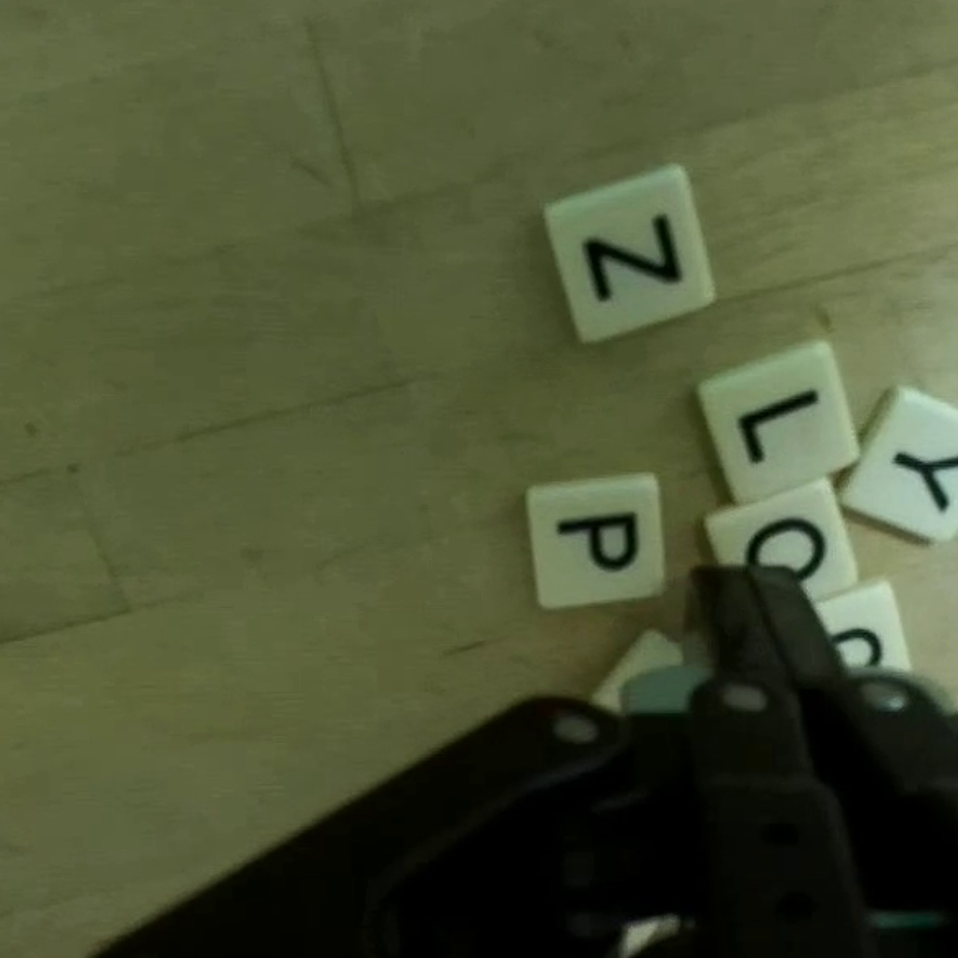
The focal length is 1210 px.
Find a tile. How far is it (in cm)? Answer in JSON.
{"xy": [776, 408], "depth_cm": 16.5}
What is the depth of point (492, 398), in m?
0.167
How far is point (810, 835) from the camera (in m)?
0.097
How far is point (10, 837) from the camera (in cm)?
19.0
